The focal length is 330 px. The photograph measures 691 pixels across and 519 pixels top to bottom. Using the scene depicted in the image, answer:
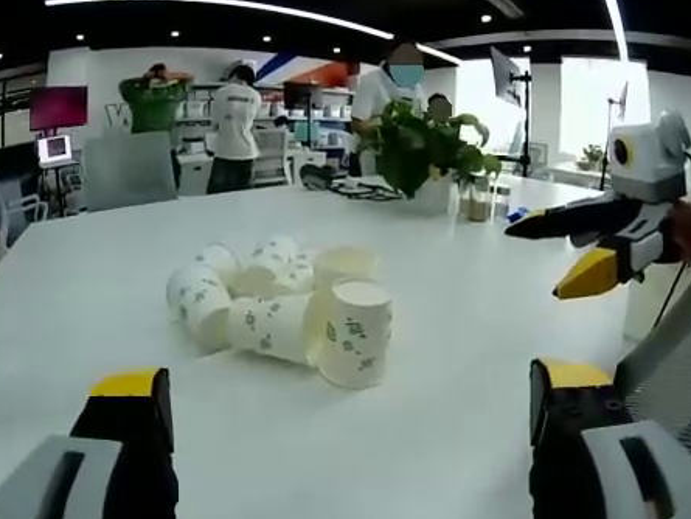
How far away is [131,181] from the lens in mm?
1252

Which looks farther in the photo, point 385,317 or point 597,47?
point 597,47

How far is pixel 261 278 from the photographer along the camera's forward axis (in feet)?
1.372

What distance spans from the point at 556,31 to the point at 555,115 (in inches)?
59.81

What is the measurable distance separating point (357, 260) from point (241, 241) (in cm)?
36.8

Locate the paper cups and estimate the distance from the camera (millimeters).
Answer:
(283, 306), 299 millimeters

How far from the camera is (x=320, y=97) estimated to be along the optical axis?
4311mm

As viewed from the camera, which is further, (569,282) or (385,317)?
(385,317)

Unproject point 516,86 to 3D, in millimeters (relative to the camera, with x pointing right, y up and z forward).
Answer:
(1259, 1220, 1908)

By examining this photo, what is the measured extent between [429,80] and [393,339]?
6.727 metres

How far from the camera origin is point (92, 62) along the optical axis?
310.0 cm

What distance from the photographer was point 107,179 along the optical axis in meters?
1.177

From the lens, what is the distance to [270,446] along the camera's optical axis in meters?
0.219

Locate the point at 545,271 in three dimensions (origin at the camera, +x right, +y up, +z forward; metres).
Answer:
(0.359, -0.032, 0.513)

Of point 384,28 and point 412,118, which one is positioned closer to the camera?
point 412,118

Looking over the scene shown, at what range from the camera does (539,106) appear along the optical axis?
463.6cm

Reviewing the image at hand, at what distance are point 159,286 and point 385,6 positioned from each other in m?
4.989

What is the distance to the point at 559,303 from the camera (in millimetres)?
404
